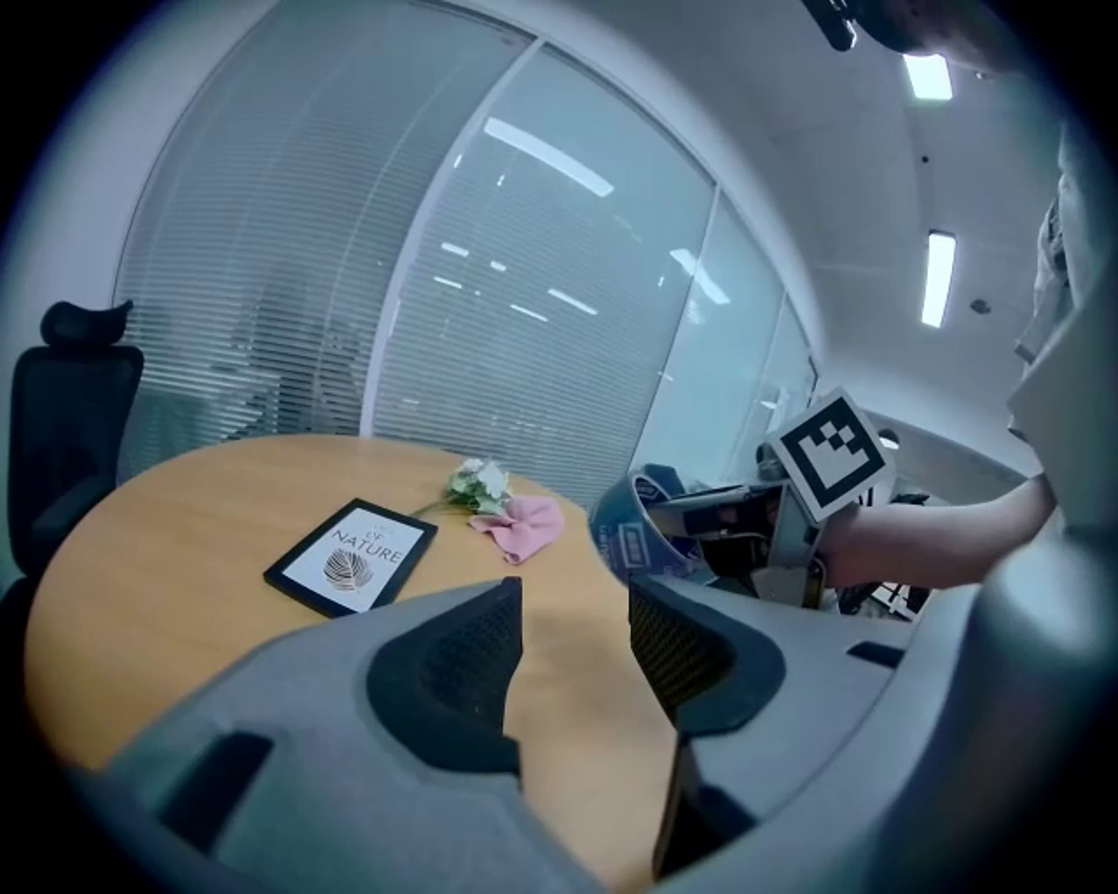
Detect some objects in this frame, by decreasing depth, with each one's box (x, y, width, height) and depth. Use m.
1. pink cloth: [470, 496, 94, 70]; 0.495 m
2. white flower bouquet: [447, 457, 65, 58]; 0.489 m

